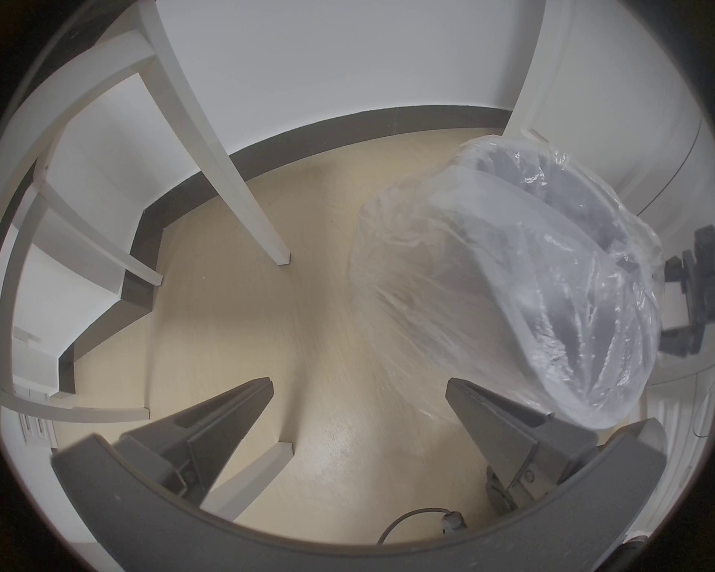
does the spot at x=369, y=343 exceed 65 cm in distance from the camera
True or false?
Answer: False.
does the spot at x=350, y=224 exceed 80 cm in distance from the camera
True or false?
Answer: False.
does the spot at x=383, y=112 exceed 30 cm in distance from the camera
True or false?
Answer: True.
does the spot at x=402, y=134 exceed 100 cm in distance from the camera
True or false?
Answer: False.
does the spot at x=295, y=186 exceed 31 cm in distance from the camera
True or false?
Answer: True.
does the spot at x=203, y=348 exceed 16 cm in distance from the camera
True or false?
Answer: True.
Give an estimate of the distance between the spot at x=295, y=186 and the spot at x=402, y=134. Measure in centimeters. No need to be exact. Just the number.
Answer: 39
